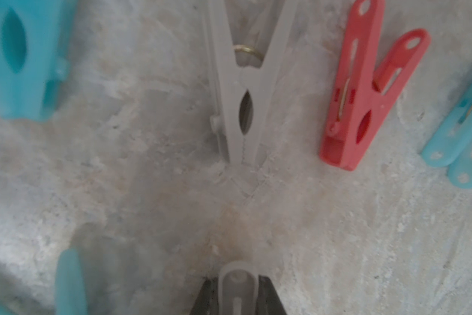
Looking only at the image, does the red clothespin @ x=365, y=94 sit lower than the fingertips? no
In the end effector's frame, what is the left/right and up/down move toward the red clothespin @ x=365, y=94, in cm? right 4.3 centimetres; up 6.4 centimetres
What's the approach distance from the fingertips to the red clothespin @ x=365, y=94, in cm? ~2.1 centimetres
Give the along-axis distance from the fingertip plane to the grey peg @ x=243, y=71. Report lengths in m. ~0.008 metres
